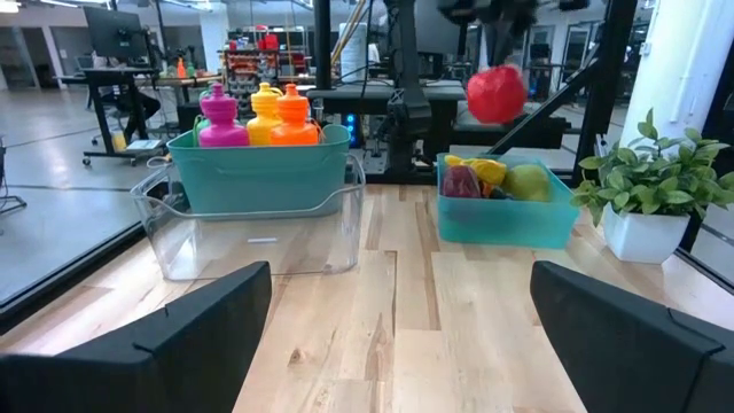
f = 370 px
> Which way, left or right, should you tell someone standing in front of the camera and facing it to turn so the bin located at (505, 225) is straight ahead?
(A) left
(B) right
A
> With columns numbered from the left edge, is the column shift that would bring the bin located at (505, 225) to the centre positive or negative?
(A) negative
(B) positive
A
